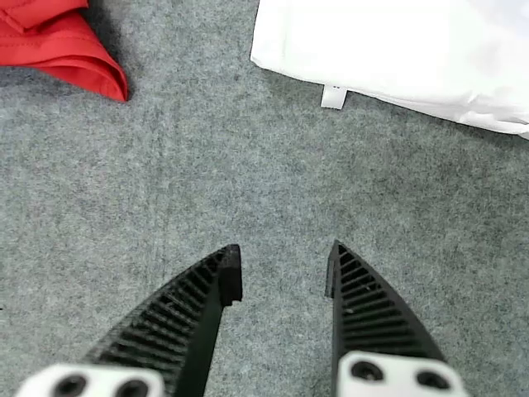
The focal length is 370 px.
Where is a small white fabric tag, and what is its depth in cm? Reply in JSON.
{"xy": [333, 96], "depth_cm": 24.3}
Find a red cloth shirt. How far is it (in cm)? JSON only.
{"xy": [58, 40], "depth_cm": 22.4}
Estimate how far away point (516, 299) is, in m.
0.237
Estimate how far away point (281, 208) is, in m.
0.248
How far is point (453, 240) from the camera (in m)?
0.242
